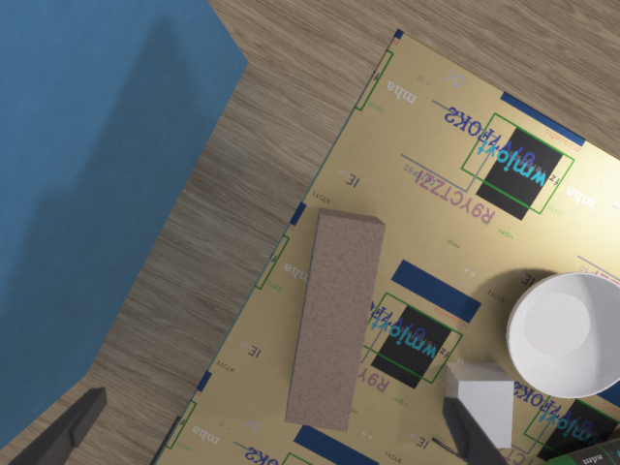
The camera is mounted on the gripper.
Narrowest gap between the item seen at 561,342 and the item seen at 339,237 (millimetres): 121 millimetres
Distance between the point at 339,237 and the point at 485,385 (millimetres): 180 millimetres
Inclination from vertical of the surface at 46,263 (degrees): 0°
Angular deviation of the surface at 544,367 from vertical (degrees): 54°
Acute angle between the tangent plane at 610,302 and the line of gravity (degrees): 44°
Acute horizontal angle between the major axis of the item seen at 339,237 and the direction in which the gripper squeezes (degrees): 82°
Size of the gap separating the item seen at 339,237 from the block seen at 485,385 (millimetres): 87 millimetres
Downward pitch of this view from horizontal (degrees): 82°
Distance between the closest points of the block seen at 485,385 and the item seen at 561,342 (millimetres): 8 millimetres
